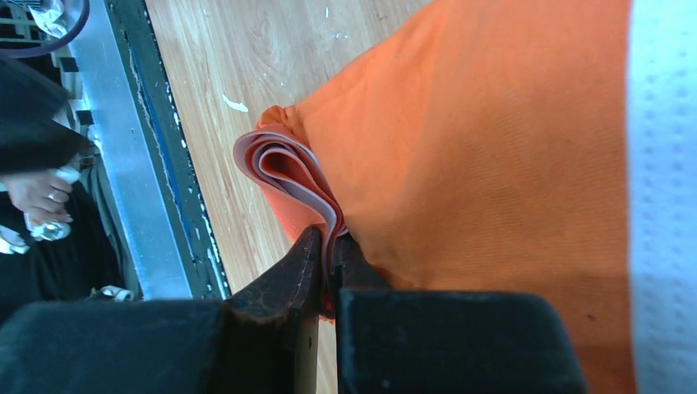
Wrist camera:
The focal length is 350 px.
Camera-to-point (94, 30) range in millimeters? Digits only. 489
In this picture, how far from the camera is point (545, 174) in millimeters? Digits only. 61
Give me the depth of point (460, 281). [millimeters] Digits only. 83
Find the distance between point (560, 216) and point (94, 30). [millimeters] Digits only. 625
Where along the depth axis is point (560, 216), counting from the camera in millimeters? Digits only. 61
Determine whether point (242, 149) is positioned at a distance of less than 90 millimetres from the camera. Nope
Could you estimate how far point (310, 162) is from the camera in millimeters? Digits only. 130
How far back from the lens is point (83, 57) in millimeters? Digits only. 618
